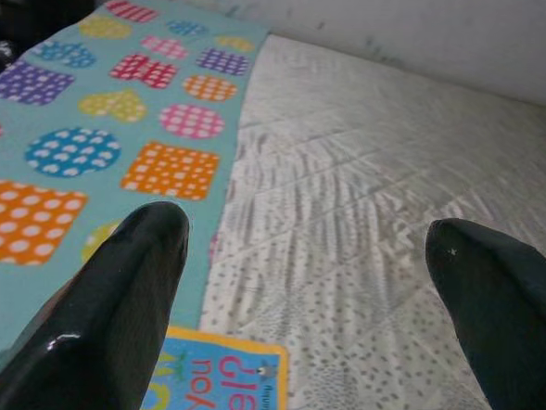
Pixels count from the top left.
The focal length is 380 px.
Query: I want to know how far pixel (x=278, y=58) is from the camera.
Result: About 44.6 inches.
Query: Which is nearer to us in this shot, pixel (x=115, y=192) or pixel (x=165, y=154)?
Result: Pixel (x=115, y=192).
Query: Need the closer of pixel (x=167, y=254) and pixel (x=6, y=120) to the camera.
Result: Pixel (x=167, y=254).
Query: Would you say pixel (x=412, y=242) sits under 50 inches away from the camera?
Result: Yes.
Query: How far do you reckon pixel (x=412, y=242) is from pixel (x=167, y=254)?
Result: About 23.2 inches.
